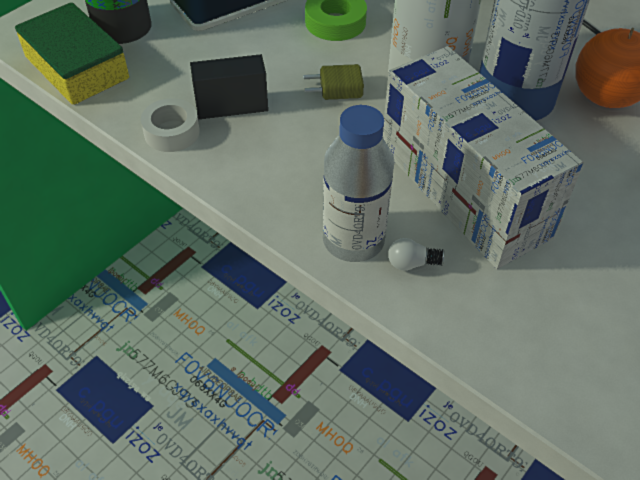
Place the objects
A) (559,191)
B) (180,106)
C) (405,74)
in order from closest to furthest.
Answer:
(559,191) → (405,74) → (180,106)

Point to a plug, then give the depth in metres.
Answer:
(338, 82), 0.698 metres

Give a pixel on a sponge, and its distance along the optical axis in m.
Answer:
(72,52), 0.695 m

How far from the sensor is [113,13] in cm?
73.4

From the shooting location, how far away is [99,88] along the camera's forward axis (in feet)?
2.33

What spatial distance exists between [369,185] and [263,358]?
1.07 meters

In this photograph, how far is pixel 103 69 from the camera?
70.0 centimetres

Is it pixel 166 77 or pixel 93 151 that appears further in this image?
pixel 93 151

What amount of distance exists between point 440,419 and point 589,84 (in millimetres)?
924

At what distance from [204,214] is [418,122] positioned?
196 millimetres

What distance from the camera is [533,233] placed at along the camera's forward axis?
0.58m

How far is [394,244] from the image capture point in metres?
0.58

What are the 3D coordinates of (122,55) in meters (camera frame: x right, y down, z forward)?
(-0.185, -0.172, 0.705)

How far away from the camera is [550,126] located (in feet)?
2.27

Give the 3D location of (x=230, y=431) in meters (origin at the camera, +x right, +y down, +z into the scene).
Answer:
(-0.172, 0.367, 1.445)

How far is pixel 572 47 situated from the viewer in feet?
2.12

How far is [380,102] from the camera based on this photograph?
711 mm

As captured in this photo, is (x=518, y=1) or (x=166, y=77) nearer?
(x=518, y=1)

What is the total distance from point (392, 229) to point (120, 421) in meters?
1.02
